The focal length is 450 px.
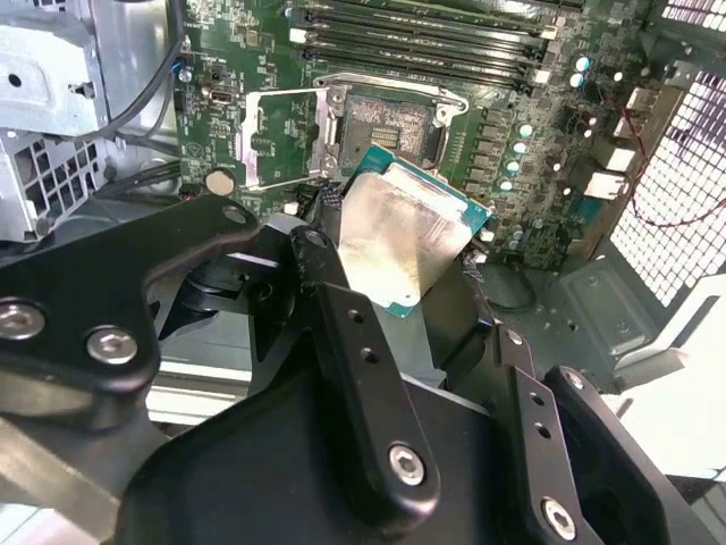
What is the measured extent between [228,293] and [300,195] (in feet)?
0.765

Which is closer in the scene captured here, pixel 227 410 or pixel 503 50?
pixel 227 410

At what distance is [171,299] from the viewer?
9.0 centimetres

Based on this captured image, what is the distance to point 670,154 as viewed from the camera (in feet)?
0.853

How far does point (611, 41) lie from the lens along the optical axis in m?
0.271

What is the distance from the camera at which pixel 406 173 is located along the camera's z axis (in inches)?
5.31

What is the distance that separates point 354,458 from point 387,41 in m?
0.269

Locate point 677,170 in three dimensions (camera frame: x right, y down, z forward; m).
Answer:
(0.180, -0.057, 0.253)

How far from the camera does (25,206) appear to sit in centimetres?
25.9

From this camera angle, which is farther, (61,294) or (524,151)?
(524,151)

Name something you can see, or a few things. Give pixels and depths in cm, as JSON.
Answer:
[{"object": "cpu", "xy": [403, 243], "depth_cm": 14.6}]

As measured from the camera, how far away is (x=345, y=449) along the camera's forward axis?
6.4cm

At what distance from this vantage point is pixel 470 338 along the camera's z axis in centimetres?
12.5

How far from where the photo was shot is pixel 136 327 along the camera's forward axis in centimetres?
6.5

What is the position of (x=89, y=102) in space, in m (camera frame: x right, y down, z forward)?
(-0.135, -0.083, 0.221)

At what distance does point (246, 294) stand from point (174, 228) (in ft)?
0.079

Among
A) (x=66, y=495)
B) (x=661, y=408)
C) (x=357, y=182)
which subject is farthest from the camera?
(x=661, y=408)

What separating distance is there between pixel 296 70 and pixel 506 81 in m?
0.134
